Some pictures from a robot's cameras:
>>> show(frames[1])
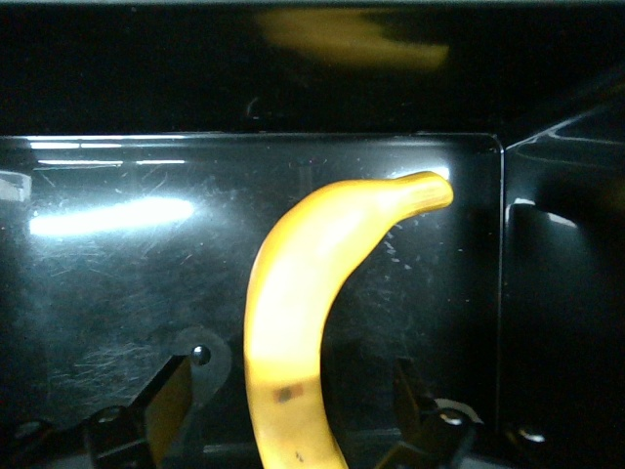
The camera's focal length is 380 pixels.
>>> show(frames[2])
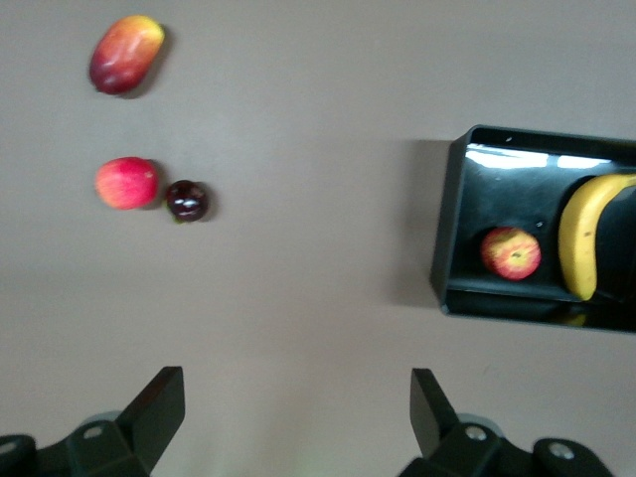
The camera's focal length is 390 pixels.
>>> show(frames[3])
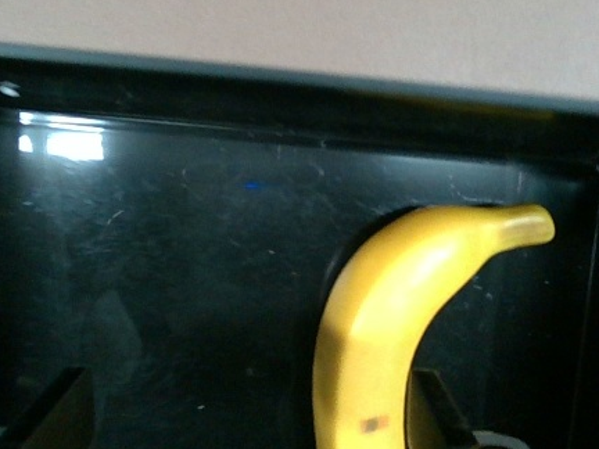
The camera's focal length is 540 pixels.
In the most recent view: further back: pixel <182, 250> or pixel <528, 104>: pixel <182, 250>
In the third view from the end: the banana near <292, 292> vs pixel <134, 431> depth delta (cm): 4.6
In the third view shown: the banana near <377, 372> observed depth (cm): 20.7
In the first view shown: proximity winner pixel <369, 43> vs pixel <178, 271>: pixel <369, 43>
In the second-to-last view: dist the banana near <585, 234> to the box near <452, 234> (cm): 21.4
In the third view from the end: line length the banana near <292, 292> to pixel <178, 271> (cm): 7.0
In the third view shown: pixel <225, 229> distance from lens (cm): 23.8
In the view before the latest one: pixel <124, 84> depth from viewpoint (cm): 52.2
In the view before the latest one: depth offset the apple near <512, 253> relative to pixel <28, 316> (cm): -10.5
